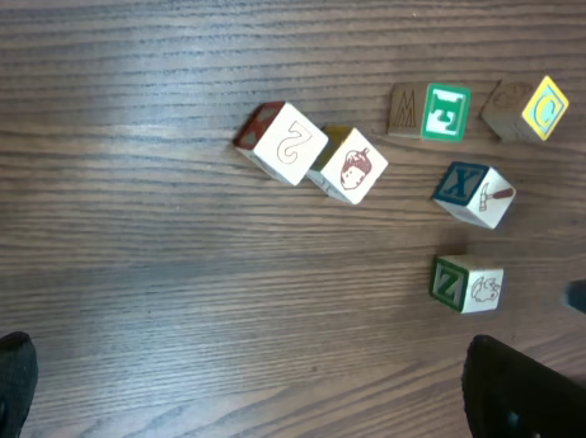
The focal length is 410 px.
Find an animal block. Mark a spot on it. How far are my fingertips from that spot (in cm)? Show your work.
Where the fingertips would meet: pixel (239, 356), depth ≈ 9.5 cm
Animal block: pixel (281, 141), depth ≈ 19.9 cm
Ahead = object depth − fingertip depth = 19.9 − 9.5 = 10.4 cm
Right of the fingertips ≈ 1.9 cm
Down from the fingertips ≈ -6.7 cm
Straight-line distance = √(ahead² + right² + down²) = √(10.4² + 1.9² + (-6.7)²) = 12.5 cm
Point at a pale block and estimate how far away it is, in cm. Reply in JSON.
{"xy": [476, 194], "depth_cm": 24.8}
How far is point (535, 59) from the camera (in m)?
0.28
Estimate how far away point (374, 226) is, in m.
0.27
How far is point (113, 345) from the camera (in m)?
0.23
